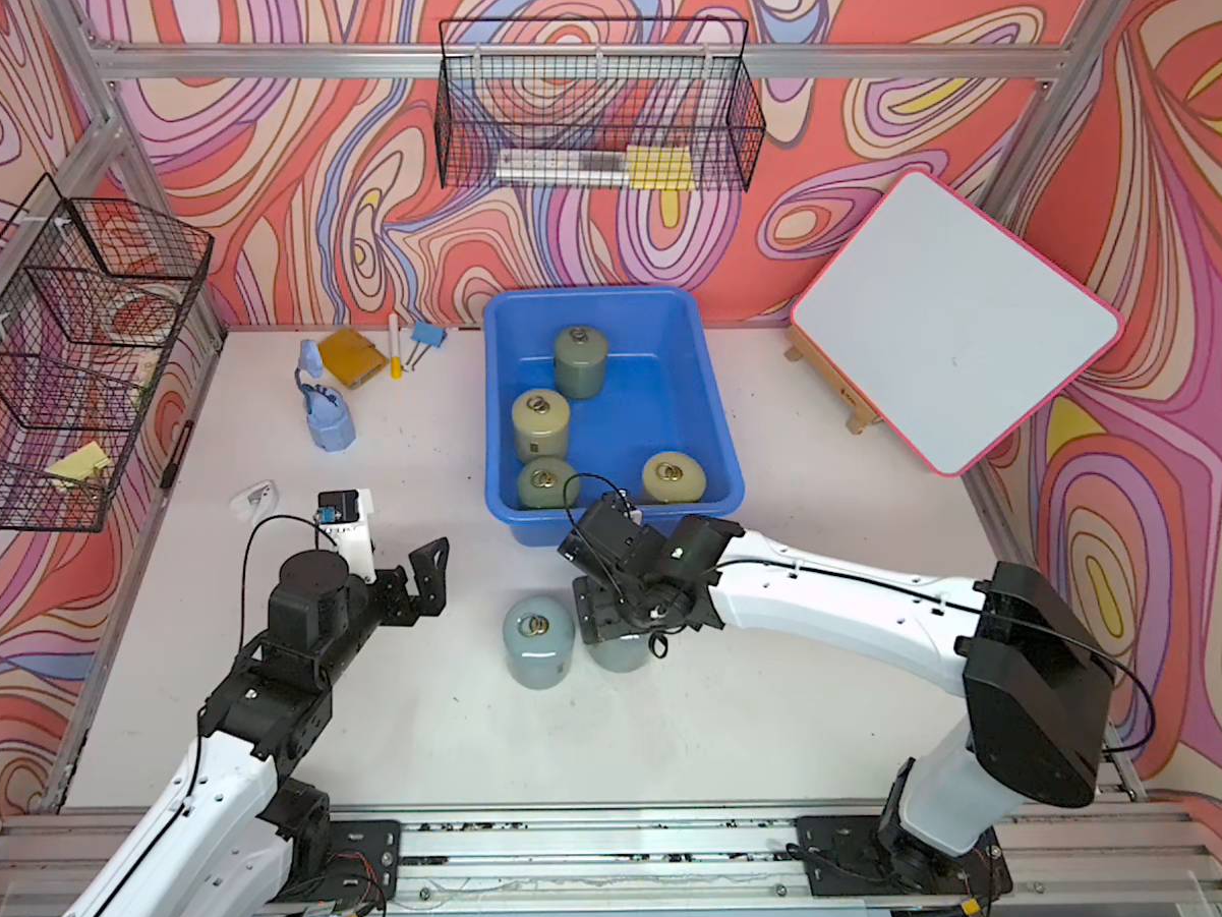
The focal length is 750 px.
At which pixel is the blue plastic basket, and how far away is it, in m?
(659, 439), 1.069 m
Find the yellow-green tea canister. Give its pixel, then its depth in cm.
(666, 477), 93.0 cm
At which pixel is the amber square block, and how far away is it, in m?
(353, 358), 1.168 m
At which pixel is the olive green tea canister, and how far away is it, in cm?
(540, 418), 99.9 cm
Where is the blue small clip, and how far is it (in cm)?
(426, 336), 121.5 cm
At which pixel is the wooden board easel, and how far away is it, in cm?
(861, 415), 105.9 cm
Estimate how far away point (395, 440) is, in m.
1.088
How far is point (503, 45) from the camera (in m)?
0.922
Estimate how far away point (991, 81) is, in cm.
95.5
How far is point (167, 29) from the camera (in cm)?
89.1
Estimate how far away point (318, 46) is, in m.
0.909
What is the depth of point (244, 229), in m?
1.116
